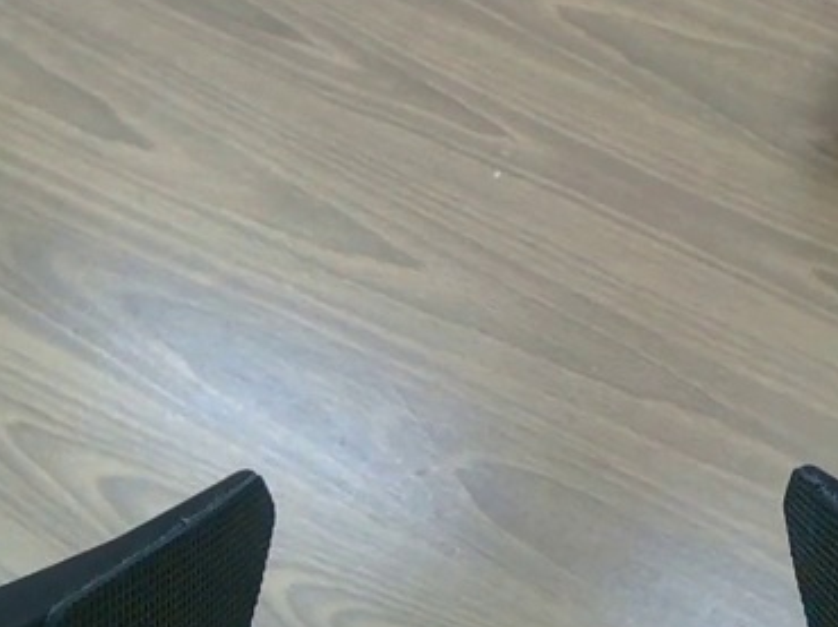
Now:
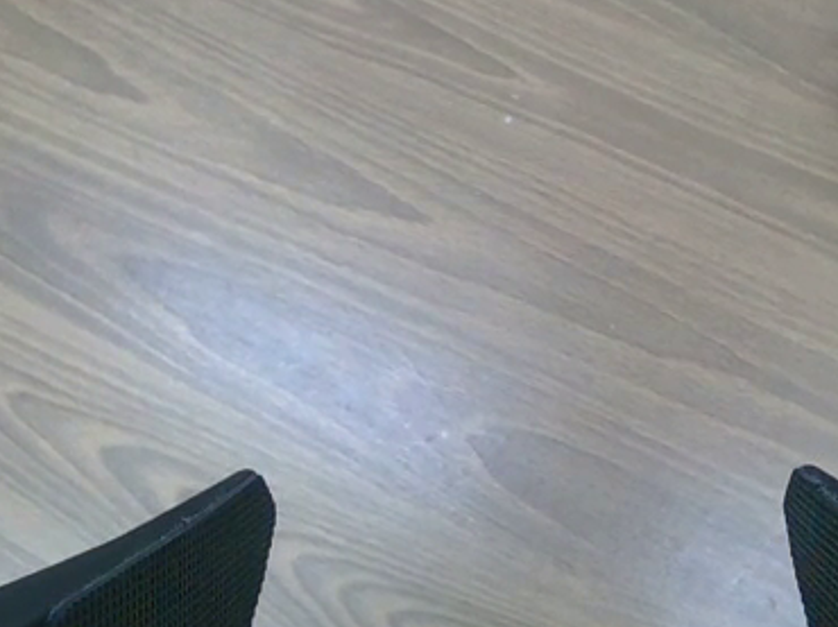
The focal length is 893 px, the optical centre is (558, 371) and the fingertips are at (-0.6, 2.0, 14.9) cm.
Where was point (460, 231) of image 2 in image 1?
[451, 277]
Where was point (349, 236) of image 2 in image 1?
[346, 280]
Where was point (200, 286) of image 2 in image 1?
[200, 324]
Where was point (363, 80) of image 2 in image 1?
[361, 134]
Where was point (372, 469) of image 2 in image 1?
[364, 501]
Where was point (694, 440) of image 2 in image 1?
[670, 476]
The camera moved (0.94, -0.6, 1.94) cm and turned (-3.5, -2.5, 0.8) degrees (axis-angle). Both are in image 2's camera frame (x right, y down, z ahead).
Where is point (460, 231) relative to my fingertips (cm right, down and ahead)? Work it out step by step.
Same point in image 1: (451, 277)
Lens distortion: small
With the camera's turn undone = (451, 277) rotated by (3.5, 2.5, -0.8) degrees = (488, 223)
Disparity in x = 488 - 460 = 28 px
Pixels from centre = 488 - 558 = -70 px
Depth = (focal length × move right - pixels from centre × move ahead) / disparity = (893 × 0.94 - (-70) × 1.94) / 28 = (839.42 - (-135.8)) / 28 = 975.22 / 28 = 34.8 cm
Right of the camera = (x - centre x) × depth / focal length = (460 - 558) × 34.8 / 893 = -3.8 cm
Down from the camera = (y - centre y) × depth / focal length = (231 - 371) × 34.8 / 893 = -5.5 cm
Offset = (right, down, depth) - fingertips = (-3.8, -5.5, 34.8) - (-0.6, 2.0, 14.9) = (-3.2, -7.5, 19.9) cm
Would closing now pinch that exact spot? no
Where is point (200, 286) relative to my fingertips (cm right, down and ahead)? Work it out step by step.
Same point in image 1: (200, 324)
Lens distortion: small
With the camera's turn undone = (200, 324) rotated by (3.5, 2.5, -0.8) degrees = (242, 275)
Disparity in x = 242 - 200 = 42 px
Pixels from centre = 242 - 558 = -316 px
Depth = (focal length × move right - pixels from centre × move ahead) / disparity = (893 × 0.94 - (-316) × 1.94) / 42 = (839.42 - (-613.04)) / 42 = 1452.46 / 42 = 34.6 cm
Right of the camera ≈ -14.0 cm
Down from the camera ≈ -3.3 cm
Offset = (right, down, depth) - fingertips = (-14.0, -3.3, 34.6) - (-0.6, 2.0, 14.9) = (-13.4, -5.3, 19.7) cm
Would closing now pinch that exact spot? no
